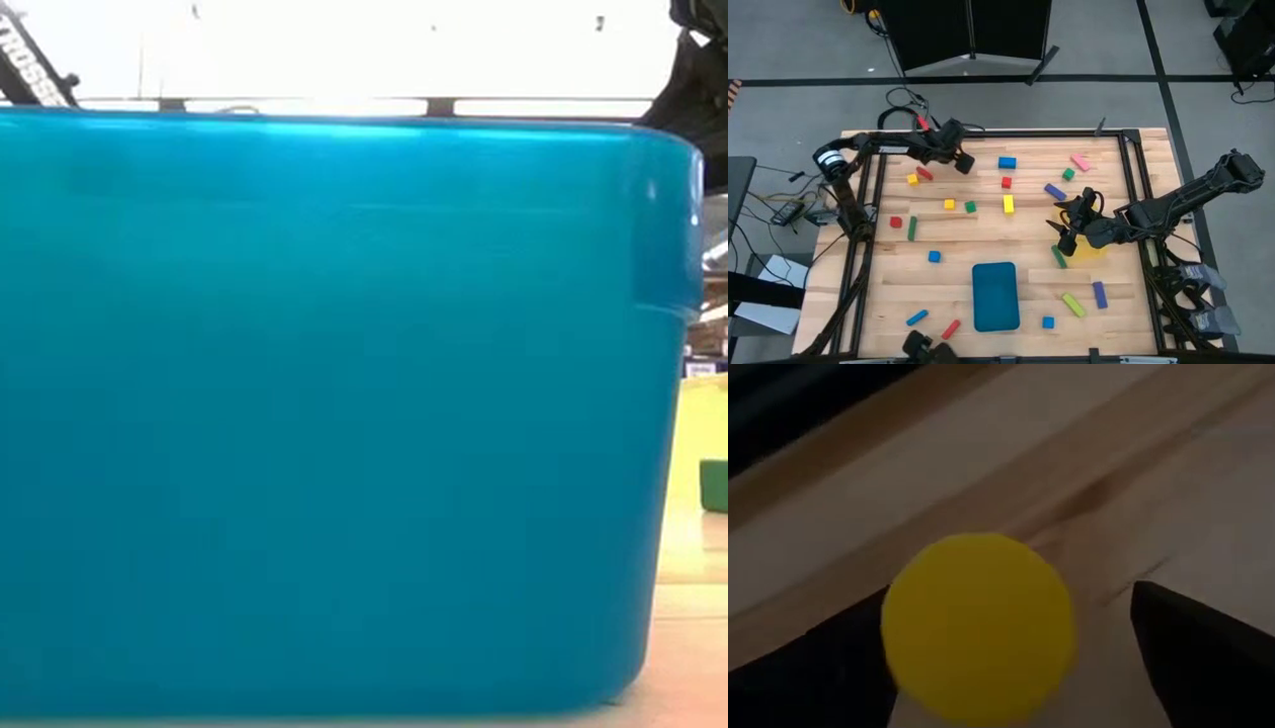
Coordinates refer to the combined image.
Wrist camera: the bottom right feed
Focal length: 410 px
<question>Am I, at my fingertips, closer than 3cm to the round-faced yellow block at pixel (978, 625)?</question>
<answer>No</answer>
